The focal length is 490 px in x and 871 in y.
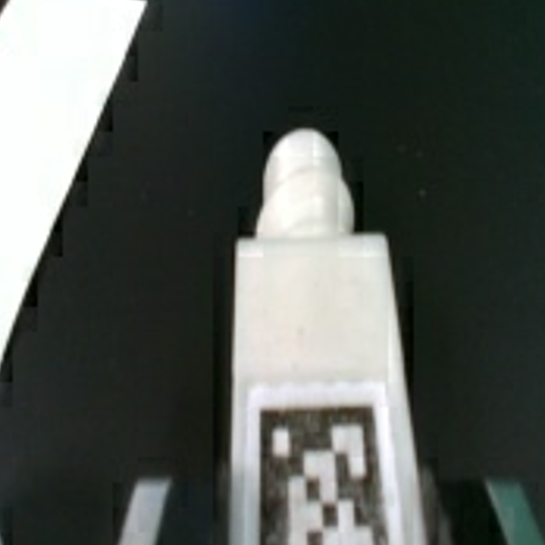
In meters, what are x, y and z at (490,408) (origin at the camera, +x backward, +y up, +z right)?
(-0.119, -0.019, 0.053)

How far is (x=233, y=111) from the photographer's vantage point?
0.163 meters

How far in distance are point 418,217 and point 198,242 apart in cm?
6.4

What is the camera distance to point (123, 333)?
5.06 inches

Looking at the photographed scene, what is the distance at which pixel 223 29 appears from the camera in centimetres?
18.0

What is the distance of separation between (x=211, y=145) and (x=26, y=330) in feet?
0.195

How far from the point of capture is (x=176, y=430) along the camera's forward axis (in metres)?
0.118

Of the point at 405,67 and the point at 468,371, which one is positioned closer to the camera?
the point at 468,371

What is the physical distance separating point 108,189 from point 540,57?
0.150 m

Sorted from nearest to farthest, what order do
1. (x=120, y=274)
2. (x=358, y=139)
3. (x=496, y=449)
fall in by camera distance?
(x=496, y=449) < (x=120, y=274) < (x=358, y=139)

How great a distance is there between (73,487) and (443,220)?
4.13 inches

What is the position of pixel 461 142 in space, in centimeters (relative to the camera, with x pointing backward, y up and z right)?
(-15.6, 2.4, 6.1)

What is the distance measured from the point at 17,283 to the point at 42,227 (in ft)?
0.040

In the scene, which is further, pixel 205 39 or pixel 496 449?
pixel 205 39

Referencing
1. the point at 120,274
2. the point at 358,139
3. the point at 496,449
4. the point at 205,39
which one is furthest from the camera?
the point at 205,39

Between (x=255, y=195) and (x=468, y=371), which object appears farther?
(x=255, y=195)

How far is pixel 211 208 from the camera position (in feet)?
0.477

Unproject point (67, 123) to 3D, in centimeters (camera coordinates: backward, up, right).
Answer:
(-16.0, 2.7, -6.5)

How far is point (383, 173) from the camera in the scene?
151 millimetres

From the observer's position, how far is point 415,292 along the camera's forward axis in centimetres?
13.3

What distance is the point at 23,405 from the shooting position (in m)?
0.121

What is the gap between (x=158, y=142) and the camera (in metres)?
0.157

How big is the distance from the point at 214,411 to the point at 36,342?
0.047m
